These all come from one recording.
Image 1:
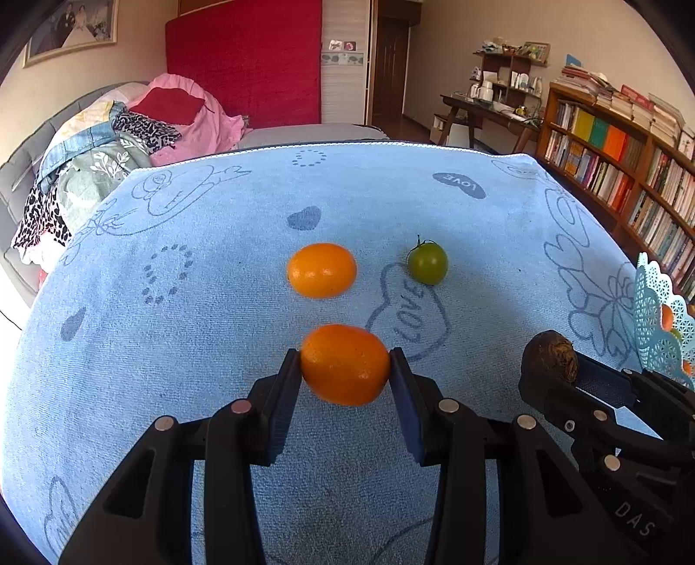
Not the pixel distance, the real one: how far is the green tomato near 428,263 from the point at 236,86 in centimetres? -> Approximately 311.4 cm.
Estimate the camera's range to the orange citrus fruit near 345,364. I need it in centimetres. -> Approximately 10.6 cm.
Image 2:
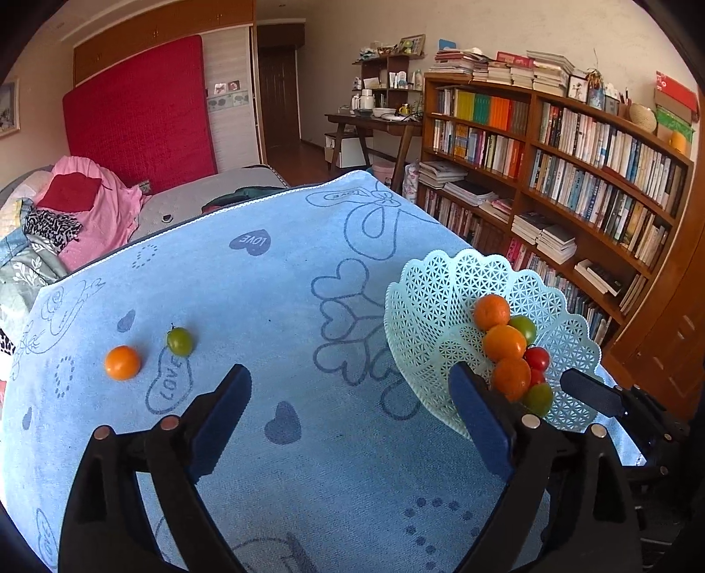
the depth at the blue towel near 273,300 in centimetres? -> Approximately 29.7 cm.
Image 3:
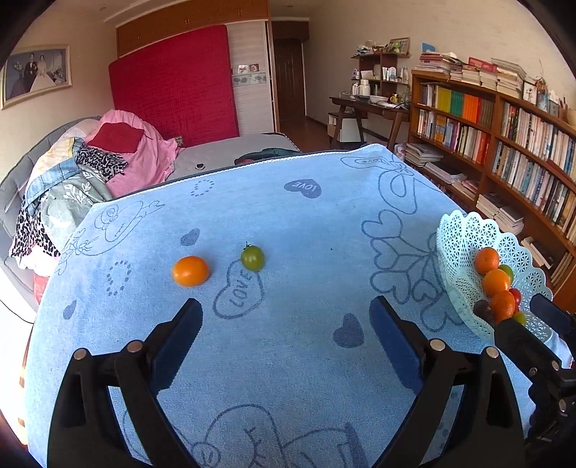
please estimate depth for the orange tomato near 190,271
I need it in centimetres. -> Approximately 23.3 cm.
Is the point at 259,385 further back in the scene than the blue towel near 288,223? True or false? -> False.
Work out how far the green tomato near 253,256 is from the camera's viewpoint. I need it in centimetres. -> Approximately 25.2 cm.
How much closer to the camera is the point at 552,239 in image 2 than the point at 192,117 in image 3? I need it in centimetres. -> 144.0 cm.
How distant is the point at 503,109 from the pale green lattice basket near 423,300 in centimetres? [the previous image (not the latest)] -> Approximately 149.5 cm.
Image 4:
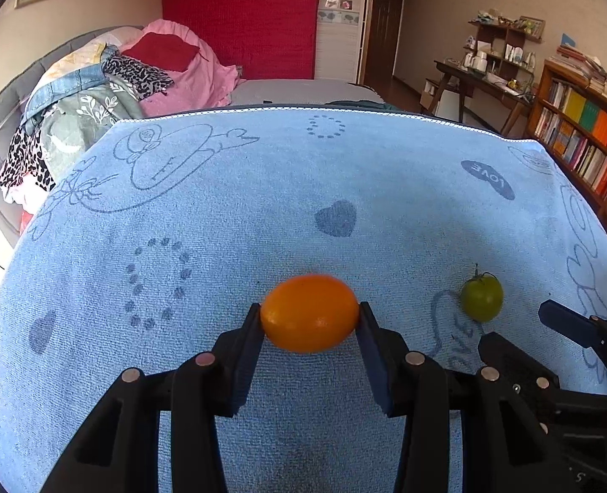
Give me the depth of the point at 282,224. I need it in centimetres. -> Approximately 17.8 cm.
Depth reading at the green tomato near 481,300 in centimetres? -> Approximately 12.5 cm.
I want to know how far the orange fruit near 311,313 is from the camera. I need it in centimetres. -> Approximately 10.2 cm.
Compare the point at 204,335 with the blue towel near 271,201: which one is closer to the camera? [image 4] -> The point at 204,335.
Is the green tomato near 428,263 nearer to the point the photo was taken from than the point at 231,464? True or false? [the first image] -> False.
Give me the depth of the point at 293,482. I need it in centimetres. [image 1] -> Approximately 10.1 cm.
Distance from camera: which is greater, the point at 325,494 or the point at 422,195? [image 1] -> The point at 422,195.
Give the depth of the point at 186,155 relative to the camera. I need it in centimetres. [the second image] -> Approximately 226.2 cm.
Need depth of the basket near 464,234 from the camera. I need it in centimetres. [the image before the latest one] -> Approximately 23.9 cm.
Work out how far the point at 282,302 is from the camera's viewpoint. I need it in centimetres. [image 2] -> Approximately 29.6 cm.
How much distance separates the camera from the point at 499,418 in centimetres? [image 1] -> Approximately 12.4 cm.
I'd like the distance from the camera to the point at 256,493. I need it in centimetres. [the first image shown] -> Approximately 9.5 cm.
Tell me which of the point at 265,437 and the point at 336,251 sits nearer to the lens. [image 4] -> The point at 265,437.
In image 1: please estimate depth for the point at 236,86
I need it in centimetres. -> Approximately 209.1 cm.
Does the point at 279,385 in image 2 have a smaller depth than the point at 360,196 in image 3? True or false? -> True.
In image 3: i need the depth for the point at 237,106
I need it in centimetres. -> Approximately 279.5 cm.
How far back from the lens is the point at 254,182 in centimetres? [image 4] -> Approximately 20.5 cm.
